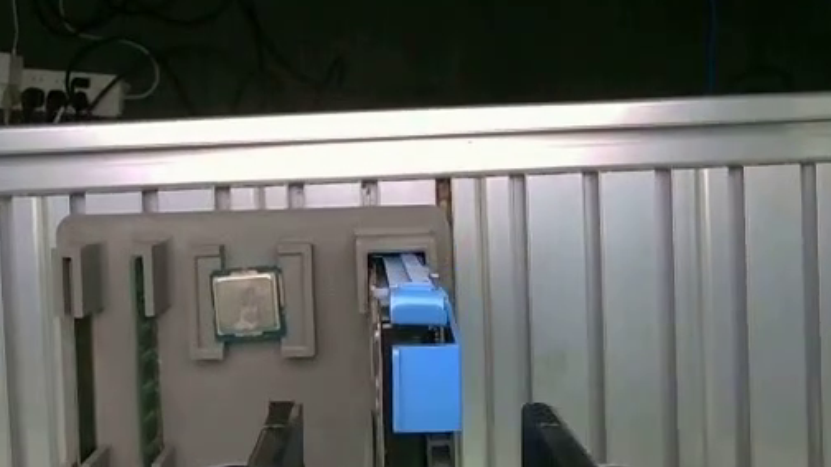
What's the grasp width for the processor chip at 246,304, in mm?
Around 36 millimetres across.
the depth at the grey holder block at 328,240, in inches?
Approximately 13.6 inches.
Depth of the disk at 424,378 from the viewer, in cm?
It's about 19.4 centimetres away.
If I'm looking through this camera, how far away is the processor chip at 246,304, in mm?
It's about 333 millimetres away.
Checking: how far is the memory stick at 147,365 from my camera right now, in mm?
Maybe 329 millimetres.
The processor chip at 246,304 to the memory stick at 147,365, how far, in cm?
Best guess: 5.8 centimetres.
